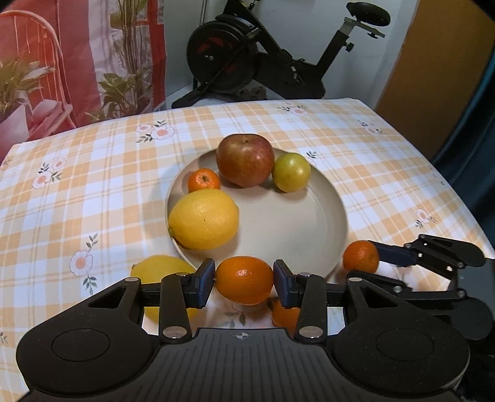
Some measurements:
Operator: Jaw opening for the larger reddish-brown round fruit @ (x=244, y=156)? Roughly is fine. Tell me briefly.
Robot: roughly 6 cm
Operator: If I'm looking through this camera, how far away is the shallow round cream plate @ (x=301, y=228)? Roughly is fine. Answer in a sentence.
Robot: It's 25 cm away.
Operator: From where the camera stands, is the larger reddish-brown round fruit @ (x=244, y=156) or the black exercise bike @ (x=225, y=59) closer? Answer in a sentence.
Robot: It's the larger reddish-brown round fruit.
Operator: Using depth, how far is the shallow round cream plate @ (x=301, y=228) from the larger reddish-brown round fruit @ (x=244, y=156)? Roughly is fine. Tell me briefly.
Robot: Just about 10 cm.
